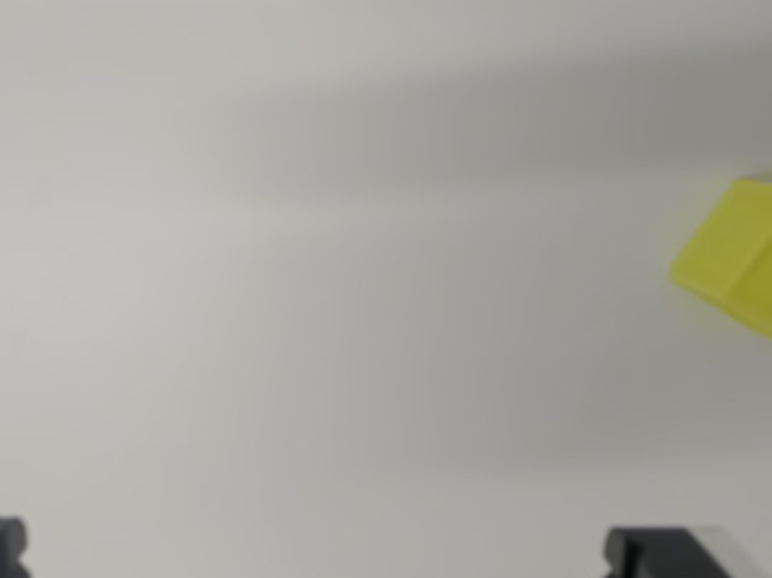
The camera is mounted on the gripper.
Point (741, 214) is 33 millimetres above the work surface.
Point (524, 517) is 0 millimetres above the work surface.
